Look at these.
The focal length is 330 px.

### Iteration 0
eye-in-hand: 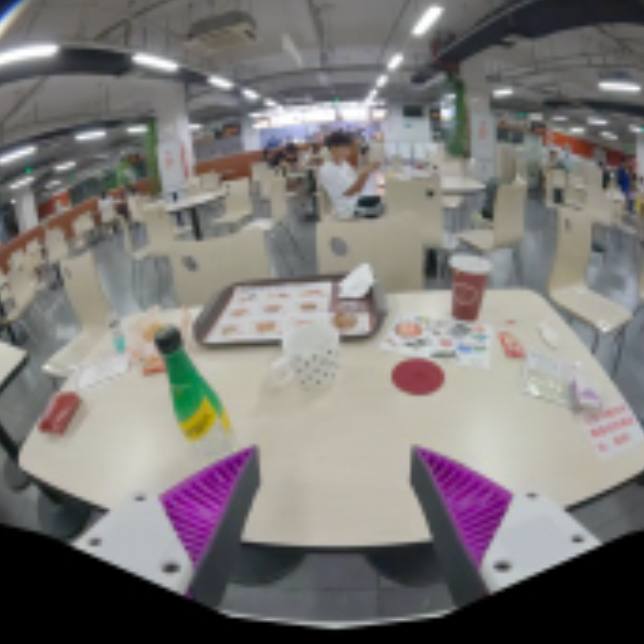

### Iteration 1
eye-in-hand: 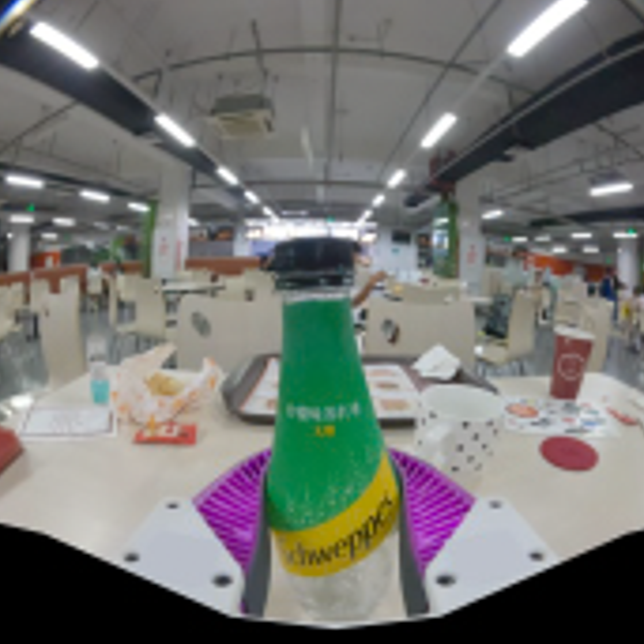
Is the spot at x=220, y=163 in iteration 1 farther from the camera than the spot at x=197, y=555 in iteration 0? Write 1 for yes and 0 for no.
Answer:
1
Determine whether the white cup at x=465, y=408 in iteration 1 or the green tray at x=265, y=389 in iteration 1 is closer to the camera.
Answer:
the white cup
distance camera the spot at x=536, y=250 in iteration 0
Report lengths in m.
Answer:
3.070 m
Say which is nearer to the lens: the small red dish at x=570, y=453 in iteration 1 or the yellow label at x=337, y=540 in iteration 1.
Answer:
the yellow label
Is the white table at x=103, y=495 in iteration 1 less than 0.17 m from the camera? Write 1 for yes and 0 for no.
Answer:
0
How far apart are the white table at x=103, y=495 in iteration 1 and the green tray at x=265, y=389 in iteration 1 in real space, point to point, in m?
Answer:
0.332 m
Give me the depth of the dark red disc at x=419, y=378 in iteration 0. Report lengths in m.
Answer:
0.536 m
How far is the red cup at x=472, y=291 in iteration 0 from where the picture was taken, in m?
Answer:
0.626 m
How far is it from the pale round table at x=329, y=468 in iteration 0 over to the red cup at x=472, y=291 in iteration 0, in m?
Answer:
0.453 m
